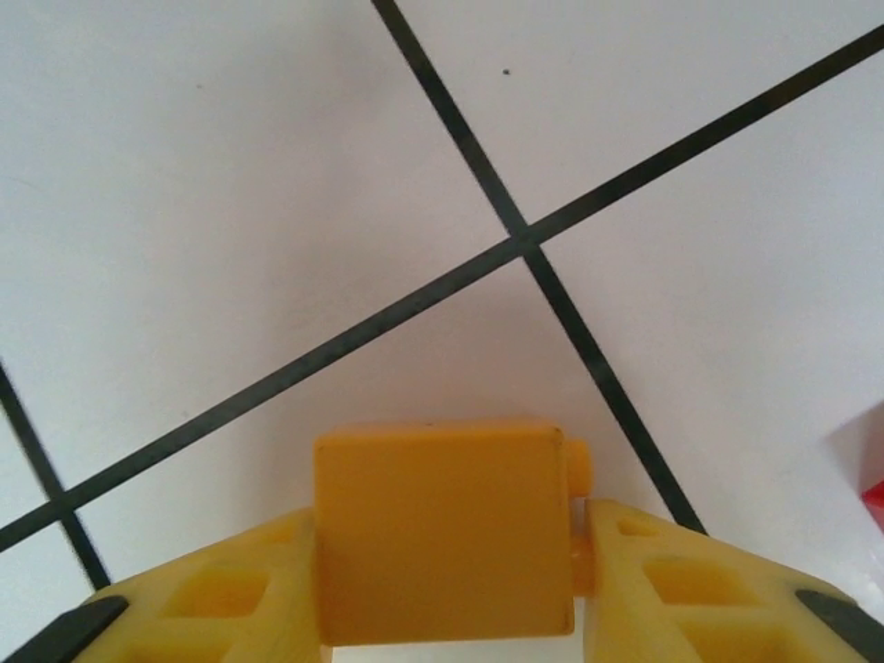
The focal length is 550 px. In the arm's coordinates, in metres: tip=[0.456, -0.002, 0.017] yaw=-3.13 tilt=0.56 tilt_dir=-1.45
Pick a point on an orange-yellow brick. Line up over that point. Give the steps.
Orange-yellow brick: at (444, 532)
Where the gripper would land: (453, 538)
Gap right in the image ≈ 0.000 m
Gap up in the image ≈ 0.004 m
Image right, in the arm's axes = (cos(yaw), sin(yaw)) = (cos(-3.13), sin(-3.13)) = (-1.000, -0.012)
Image up, in the arm's axes = (-sin(yaw), cos(yaw)) = (0.012, -1.000)
Move = gap right · image right + gap up · image up = 0.000 · (-1.000, -0.012) + 0.004 · (0.012, -1.000) = (0.000, -0.004) m
Target = tip + move = (0.456, -0.002) + (0.000, -0.004) = (0.456, -0.006) m
Distance to move = √(0.000² + (-0.004)²) = 0.004 m
Lined up before the move (within 0.02 m)? 0.004 < 0.02, so yes
